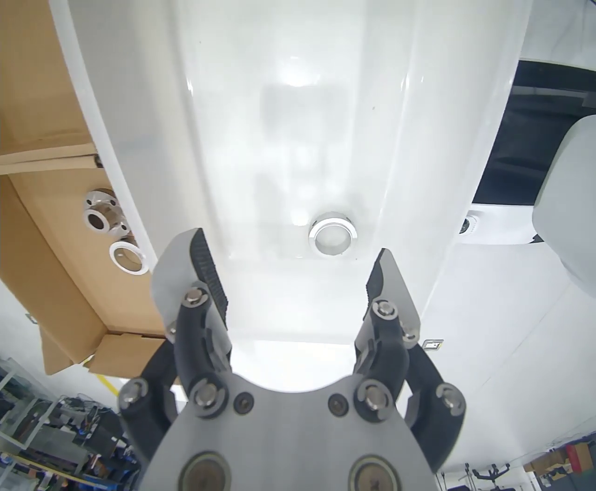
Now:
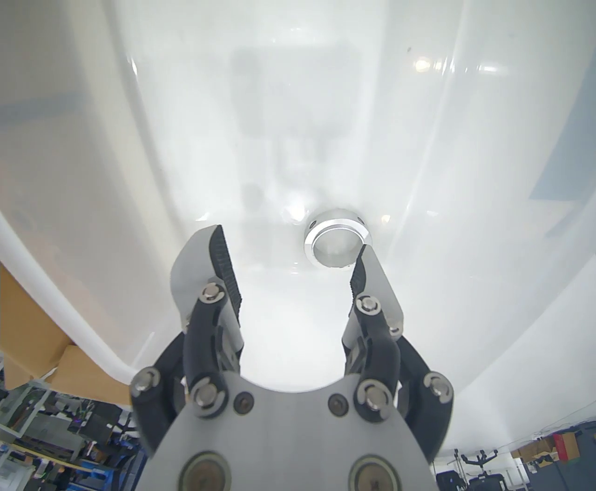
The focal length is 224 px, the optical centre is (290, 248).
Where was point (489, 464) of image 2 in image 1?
[501, 479]
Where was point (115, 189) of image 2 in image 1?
[171, 198]
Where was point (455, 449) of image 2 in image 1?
[466, 463]
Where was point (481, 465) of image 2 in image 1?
[493, 479]
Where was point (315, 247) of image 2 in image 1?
[316, 240]
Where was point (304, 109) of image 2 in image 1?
[307, 143]
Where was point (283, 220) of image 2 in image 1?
[292, 219]
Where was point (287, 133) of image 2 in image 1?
[295, 158]
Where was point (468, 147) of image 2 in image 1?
[422, 164]
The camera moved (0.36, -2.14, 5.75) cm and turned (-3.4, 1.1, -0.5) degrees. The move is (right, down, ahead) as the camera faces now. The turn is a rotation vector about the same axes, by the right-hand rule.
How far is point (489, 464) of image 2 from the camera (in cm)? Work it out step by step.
In image 1: (501, 479)
Lens distortion: too large to triangulate
Depth by eye: about 258.0 cm
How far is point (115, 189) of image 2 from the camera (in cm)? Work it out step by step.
In image 1: (171, 198)
Lens distortion: too large to triangulate
Depth by eye: about 15.2 cm
